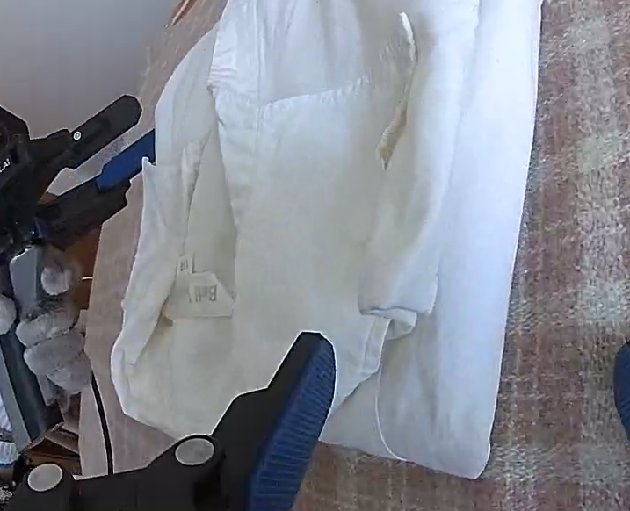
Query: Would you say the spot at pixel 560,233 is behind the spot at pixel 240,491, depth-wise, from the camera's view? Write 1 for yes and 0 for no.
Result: 1
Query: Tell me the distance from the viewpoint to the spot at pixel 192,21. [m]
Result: About 0.561 meters from the camera.
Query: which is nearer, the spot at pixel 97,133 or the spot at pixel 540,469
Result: The spot at pixel 540,469 is the nearer one.
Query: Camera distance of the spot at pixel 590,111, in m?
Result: It's roughly 0.131 meters from the lens.
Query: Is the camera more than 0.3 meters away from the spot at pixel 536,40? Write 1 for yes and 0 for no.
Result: 0
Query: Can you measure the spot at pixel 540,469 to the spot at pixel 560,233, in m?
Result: Best guess: 0.064 meters.
